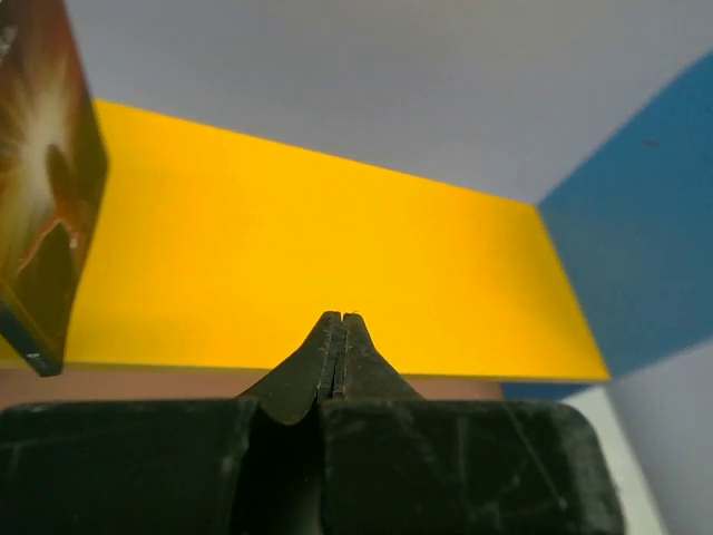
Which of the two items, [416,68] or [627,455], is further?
[627,455]

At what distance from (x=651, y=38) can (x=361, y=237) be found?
1.468ft

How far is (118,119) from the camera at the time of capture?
31.2 centimetres

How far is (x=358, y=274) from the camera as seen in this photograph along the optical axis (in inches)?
12.73

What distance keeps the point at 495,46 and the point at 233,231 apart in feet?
1.282

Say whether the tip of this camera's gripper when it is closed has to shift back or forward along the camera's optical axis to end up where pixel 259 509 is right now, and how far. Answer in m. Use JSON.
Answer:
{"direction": "back", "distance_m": 0.103}

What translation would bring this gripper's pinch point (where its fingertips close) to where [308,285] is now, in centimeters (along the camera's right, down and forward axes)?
(-2.9, -0.8, 15.0)

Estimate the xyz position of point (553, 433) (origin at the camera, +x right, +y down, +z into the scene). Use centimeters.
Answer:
(1.5, 1.2, 3.3)

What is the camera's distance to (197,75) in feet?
1.605

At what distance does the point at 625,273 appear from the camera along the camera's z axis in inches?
14.79

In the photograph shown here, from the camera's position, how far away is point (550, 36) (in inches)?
19.35

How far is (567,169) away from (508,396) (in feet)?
1.290

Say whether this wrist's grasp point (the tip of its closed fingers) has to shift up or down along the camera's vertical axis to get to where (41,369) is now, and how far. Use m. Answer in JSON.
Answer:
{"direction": "down", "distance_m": 0.028}

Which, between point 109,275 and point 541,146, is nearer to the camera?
point 109,275

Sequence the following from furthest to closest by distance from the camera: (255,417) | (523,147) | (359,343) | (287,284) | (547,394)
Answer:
(523,147) > (547,394) > (287,284) > (359,343) > (255,417)

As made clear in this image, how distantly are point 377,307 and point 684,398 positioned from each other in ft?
2.171

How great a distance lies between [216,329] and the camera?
25.6 cm

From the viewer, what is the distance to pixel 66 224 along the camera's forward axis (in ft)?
0.708

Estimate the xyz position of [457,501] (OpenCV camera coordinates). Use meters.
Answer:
(0.007, 0.016, 0.030)

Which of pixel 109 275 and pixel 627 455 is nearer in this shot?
pixel 109 275

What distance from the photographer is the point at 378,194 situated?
1.253 feet

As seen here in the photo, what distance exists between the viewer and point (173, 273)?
0.264m

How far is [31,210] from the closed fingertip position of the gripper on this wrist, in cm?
13.9

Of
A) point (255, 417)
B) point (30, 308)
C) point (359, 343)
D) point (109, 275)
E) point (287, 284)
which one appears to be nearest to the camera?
point (255, 417)

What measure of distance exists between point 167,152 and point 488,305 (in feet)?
0.908

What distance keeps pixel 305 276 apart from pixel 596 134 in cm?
53.4

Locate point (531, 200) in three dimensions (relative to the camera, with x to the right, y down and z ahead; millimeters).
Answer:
(292, -125, 737)
